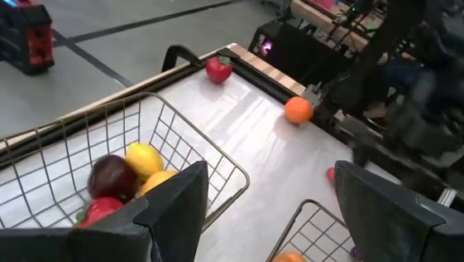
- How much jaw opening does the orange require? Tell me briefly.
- 0.081m or so.
